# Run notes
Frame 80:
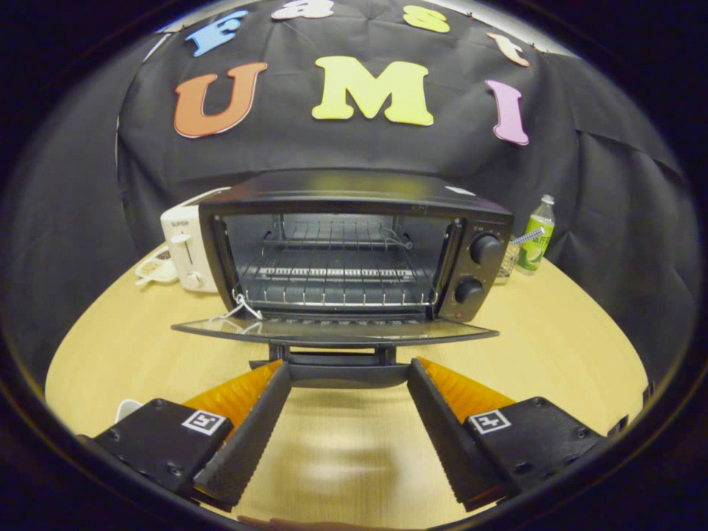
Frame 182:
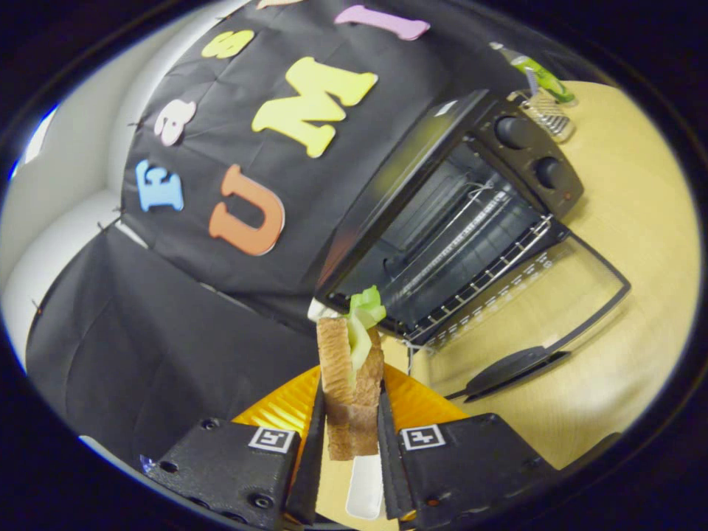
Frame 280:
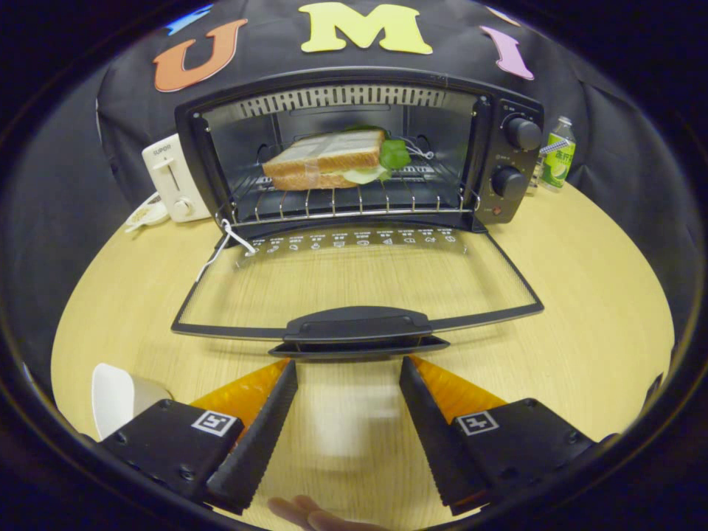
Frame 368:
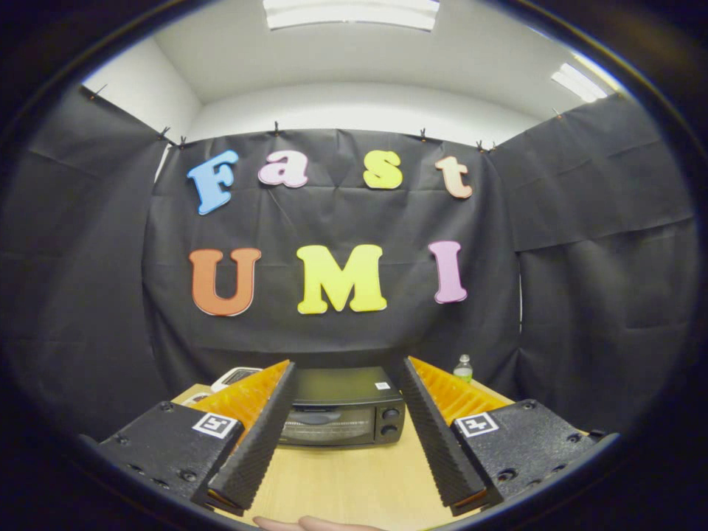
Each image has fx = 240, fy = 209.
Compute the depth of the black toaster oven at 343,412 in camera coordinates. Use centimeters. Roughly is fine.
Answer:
about 40 cm
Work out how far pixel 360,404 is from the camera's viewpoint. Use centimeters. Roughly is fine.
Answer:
about 41 cm
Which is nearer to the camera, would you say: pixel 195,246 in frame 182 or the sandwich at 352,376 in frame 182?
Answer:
the sandwich at 352,376 in frame 182
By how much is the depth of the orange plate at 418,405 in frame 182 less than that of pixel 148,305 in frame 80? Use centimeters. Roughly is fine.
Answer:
22 cm
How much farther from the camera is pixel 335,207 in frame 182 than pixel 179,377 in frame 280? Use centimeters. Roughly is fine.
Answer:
57 cm
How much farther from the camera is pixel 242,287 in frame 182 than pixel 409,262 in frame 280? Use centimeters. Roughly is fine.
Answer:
75 cm
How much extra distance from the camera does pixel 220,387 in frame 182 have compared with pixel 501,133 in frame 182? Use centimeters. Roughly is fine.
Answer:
about 52 cm
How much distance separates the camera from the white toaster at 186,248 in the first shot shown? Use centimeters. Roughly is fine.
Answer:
about 30 cm
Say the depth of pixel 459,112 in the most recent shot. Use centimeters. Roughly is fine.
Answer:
about 148 cm
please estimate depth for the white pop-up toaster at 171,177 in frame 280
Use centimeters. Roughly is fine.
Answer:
about 23 cm
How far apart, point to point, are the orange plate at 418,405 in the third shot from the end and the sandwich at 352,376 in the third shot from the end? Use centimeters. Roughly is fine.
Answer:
about 4 cm
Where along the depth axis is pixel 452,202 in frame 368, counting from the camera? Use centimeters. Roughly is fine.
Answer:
about 118 cm
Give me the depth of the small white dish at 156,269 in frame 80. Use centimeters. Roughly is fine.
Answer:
about 39 cm
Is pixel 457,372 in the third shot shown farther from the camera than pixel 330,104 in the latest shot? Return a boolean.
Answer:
false
